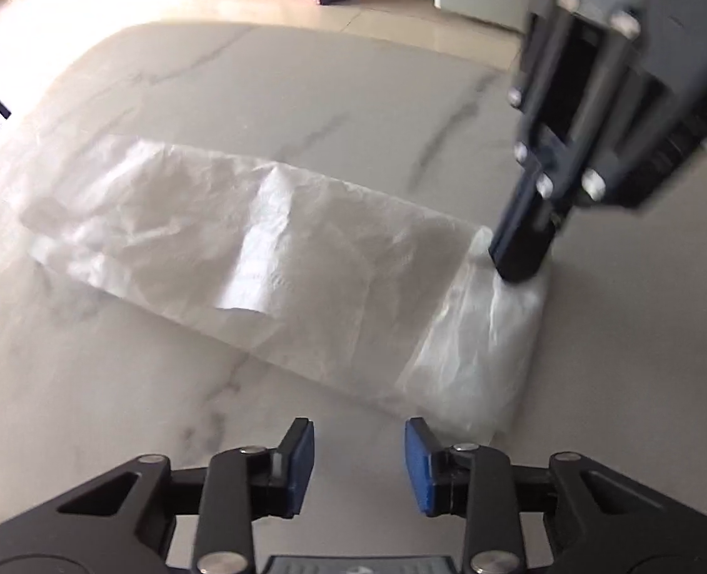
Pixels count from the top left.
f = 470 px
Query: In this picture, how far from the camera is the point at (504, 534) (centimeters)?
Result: 6.4 centimeters
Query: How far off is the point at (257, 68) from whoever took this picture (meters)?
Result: 0.282 meters
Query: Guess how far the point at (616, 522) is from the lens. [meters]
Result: 0.060 meters
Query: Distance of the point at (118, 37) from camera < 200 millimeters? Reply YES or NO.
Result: NO
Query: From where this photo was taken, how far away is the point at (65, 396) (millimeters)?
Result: 194 millimeters
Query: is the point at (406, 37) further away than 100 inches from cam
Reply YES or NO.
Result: NO
